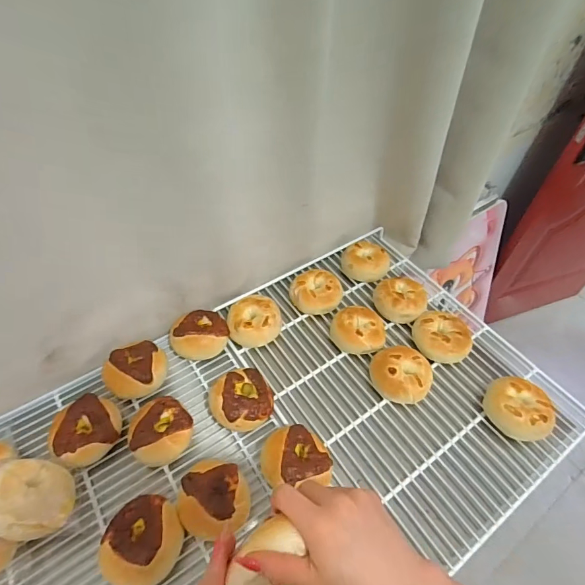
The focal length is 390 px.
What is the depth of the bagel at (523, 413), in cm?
70.8
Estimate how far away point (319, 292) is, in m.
0.84
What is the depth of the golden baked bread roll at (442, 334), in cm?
80.4
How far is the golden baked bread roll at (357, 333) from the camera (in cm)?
80.4
